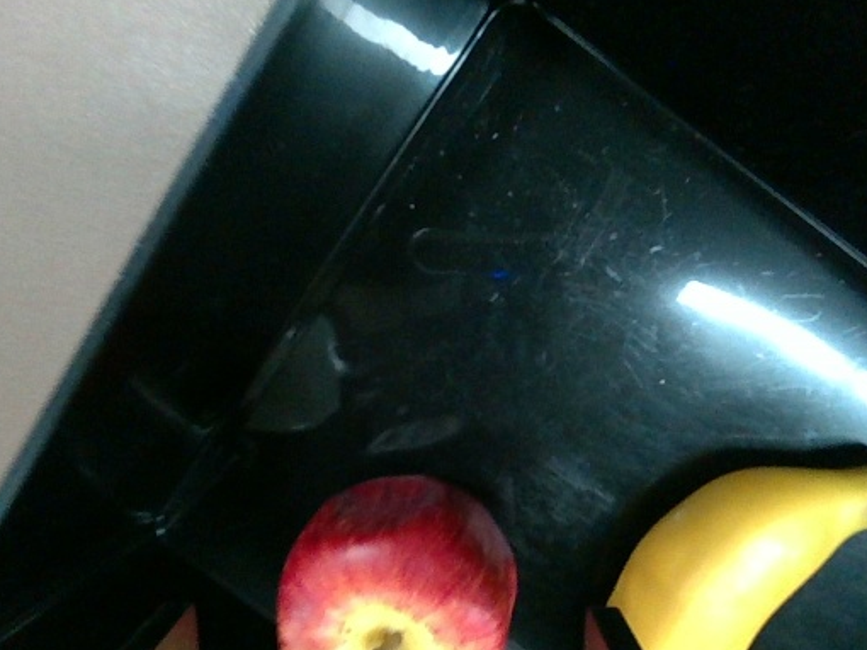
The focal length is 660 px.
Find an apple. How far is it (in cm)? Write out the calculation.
Position in the image: (398, 584)
Endpoints: (277, 609), (512, 609)
Span in the image = 512 − 277 = 235 px
Actual span ≈ 6.2 cm
Distance from the camera = focal length × actual span ÷ span in the image = 660 × 6.2 ÷ 235 = 17.4 cm
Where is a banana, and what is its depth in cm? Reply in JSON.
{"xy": [716, 567], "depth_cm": 18.7}
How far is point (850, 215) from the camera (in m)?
0.181
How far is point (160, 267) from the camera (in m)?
0.127
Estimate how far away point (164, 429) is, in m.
0.190
